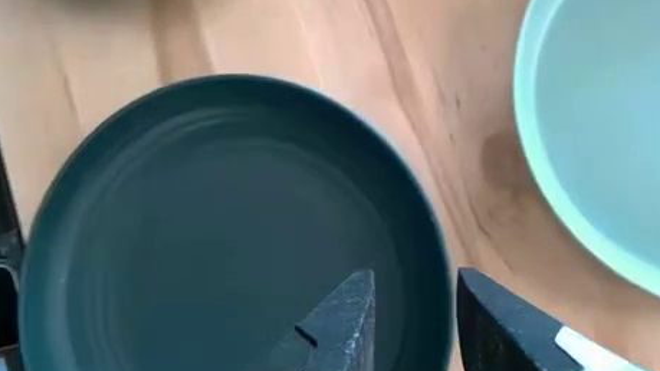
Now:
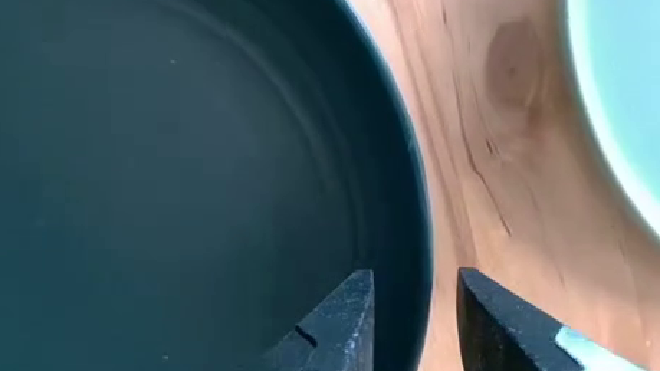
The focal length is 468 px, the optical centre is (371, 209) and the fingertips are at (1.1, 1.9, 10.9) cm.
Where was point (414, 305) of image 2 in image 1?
[441, 341]
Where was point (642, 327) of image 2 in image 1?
[617, 328]
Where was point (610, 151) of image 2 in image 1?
[559, 206]
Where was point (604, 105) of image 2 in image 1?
[559, 179]
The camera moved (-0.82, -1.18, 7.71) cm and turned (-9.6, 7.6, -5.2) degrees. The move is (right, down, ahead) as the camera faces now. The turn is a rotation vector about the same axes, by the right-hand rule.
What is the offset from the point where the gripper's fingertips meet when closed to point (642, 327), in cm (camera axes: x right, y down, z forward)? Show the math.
In image 1: (617, 328)
Lens distortion: small
With the camera's turn undone = (617, 328) rotated by (9.6, -7.6, 5.2) degrees = (529, 260)
Parallax in x = 529 - 642 = -113 px
Pixels from centre = 529 - 371 = 158 px
Depth = (focal length × move right - pixels from centre × move ahead) / parallax = (468 × (-0.82) - 158 × 7.71) / (-113) = (-383.76 - 1218.18) / (-113) = -1601.94 / (-113) = 14.2 cm
Right of the camera = (x - centre x) × depth / focal length = (642 - 371) × 14.2 / 468 = 8.2 cm
Down from the camera = (y - centre y) × depth / focal length = (327 - 209) × 14.2 / 468 = 3.6 cm
From the fingertips = (right, down, depth) - fingertips = (8.2, 3.6, 14.2) - (1.1, 1.9, 10.9) = (7.1, 1.7, 3.3) cm
Between the fingers? no
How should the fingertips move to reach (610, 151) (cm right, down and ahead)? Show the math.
In image 1: (559, 206)
Lens distortion: small
With the camera's turn undone = (559, 206) rotated by (9.6, -7.6, 5.2) degrees = (495, 143)
Parallax in x = 495 - 610 = -115 px
Pixels from centre = 495 - 371 = 124 px
Depth = (focal length × move right - pixels from centre × move ahead) / parallax = (468 × (-0.82) - 124 × 7.71) / (-115) = (-383.76 - 956.04) / (-115) = -1339.8 / (-115) = 11.7 cm
Right of the camera = (x - centre x) × depth / focal length = (610 - 371) × 11.7 / 468 = 6.0 cm
Down from the camera = (y - centre y) × depth / focal length = (151 - 209) × 11.7 / 468 = -1.4 cm
From the fingertips = (right, down, depth) - fingertips = (6.0, -1.4, 11.7) - (1.1, 1.9, 10.9) = (4.9, -3.3, 0.8) cm
Between the fingers? no
